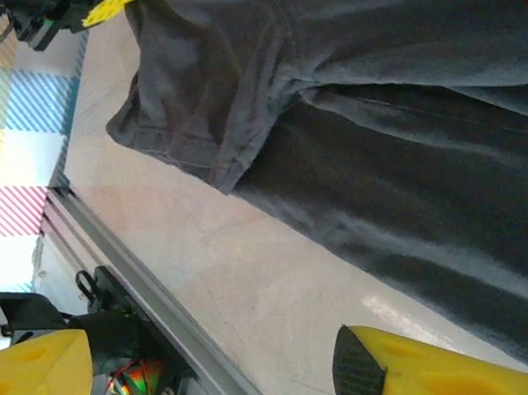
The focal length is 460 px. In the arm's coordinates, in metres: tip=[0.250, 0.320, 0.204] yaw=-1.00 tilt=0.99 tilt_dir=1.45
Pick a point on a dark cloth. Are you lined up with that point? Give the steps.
Dark cloth: at (361, 68)
Going straight down, the gripper lands at: (510, 278)
Gap right in the picture: about -0.055 m
Gap up in the picture: about 0.109 m
Picture right, in the arm's axes = (cos(yaw), sin(yaw)) = (cos(-1.00), sin(-1.00)) = (0.540, -0.841)
Picture up, in the arm's axes = (-sin(yaw), cos(yaw)) = (0.841, 0.540)
Move = gap right * picture right + gap up * picture up = -0.055 * (0.540, -0.841) + 0.109 * (0.841, 0.540) = (0.062, 0.105) m
Goal = tip + move = (0.250, 0.320) + (0.062, 0.105) = (0.312, 0.425) m
Distance to move = sqrt(0.062^2 + 0.105^2) = 0.122 m
Lined up (within 0.02 m)? 0.122 >= 0.02, so no
